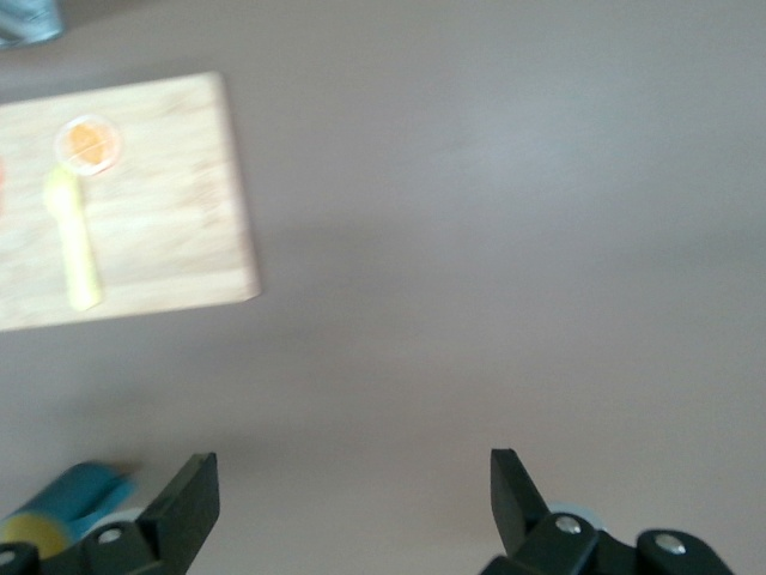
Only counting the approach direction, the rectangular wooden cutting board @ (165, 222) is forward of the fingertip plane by 35.8 cm.
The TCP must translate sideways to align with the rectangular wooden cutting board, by 22.8 cm left.
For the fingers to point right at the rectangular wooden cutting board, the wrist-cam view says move up.
